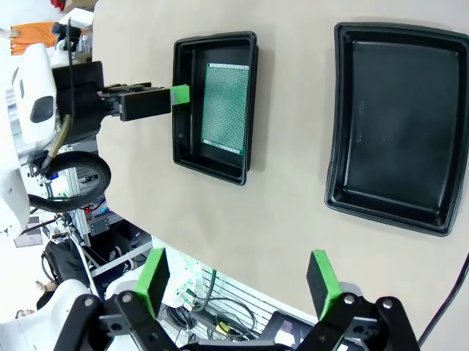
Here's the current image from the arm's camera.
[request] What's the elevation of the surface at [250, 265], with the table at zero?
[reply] 0.0 cm
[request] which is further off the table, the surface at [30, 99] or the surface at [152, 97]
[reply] the surface at [30, 99]
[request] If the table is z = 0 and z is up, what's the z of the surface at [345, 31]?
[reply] 2.8 cm
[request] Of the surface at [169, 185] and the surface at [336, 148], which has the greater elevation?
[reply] the surface at [336, 148]
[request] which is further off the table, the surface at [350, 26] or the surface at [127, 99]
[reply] the surface at [127, 99]
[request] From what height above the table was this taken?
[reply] 28.1 cm
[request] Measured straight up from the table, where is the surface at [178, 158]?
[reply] 2.7 cm
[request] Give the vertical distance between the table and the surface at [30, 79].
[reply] 24.4 cm
